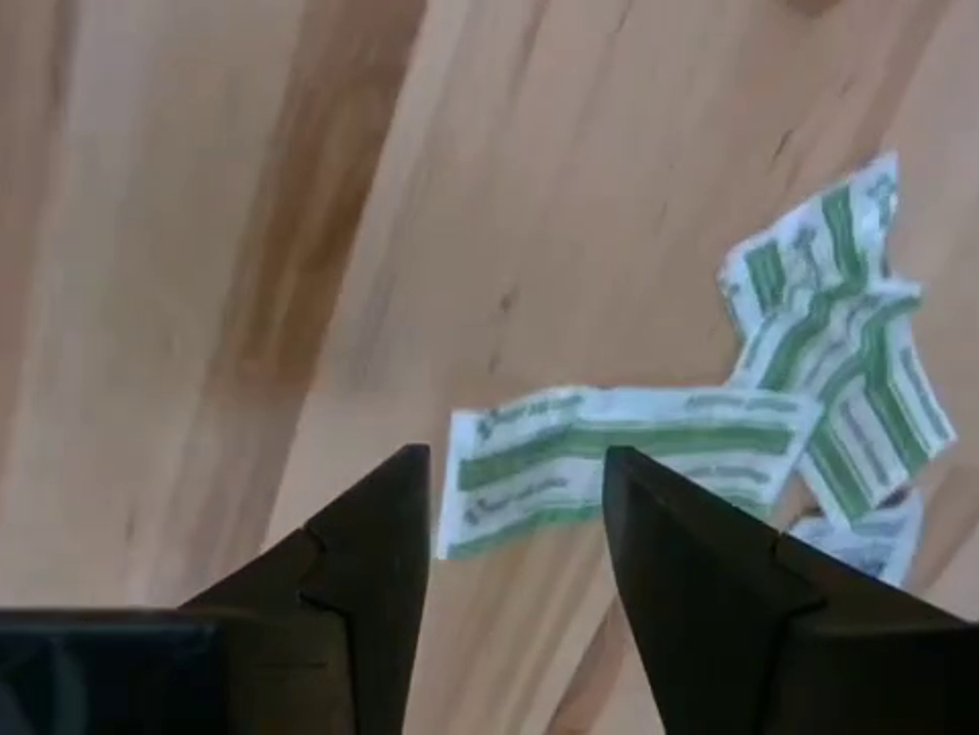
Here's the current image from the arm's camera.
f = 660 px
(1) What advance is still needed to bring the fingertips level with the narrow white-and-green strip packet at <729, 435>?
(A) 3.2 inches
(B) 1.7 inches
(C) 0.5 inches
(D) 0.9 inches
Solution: (B)
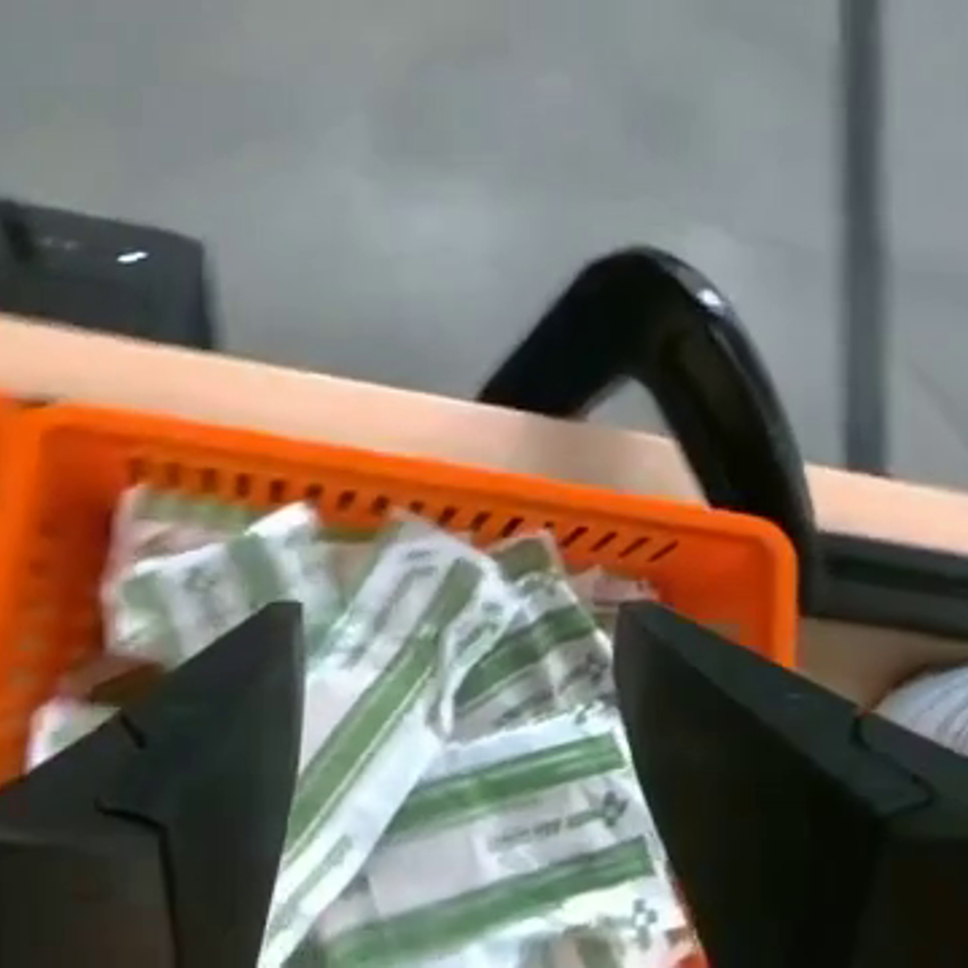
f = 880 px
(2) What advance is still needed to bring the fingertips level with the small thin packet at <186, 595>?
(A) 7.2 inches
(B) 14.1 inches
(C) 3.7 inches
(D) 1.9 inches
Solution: (D)
